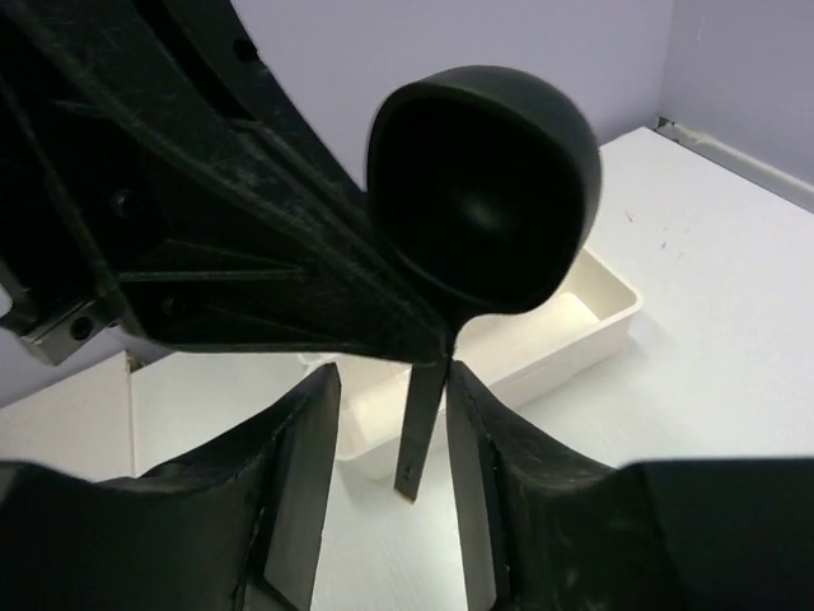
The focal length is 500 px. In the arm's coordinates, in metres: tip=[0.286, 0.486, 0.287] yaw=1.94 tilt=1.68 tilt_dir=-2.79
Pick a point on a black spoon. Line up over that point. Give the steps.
Black spoon: at (485, 172)
Spot straight below the gripper: (392, 373)
Offset right in the image: about 0.034 m
Offset up in the image: about 0.004 m
Image right, in the arm's axes = (cos(yaw), sin(yaw)) = (cos(1.94), sin(1.94)) = (-0.361, 0.933)
Image up, in the arm's axes = (-sin(yaw), cos(yaw)) = (-0.933, -0.361)
Move = offset right * image right + offset up * image up = 0.034 * (-0.361, 0.933) + 0.004 * (-0.933, -0.361) = (-0.016, 0.030) m
New position = tip + move = (0.286, 0.486) + (-0.016, 0.030) = (0.270, 0.516) m
Length of the move = sqrt((-0.016)^2 + 0.030^2) = 0.034 m
Already lined up (within 0.02 m)? 0.034 >= 0.02, so no
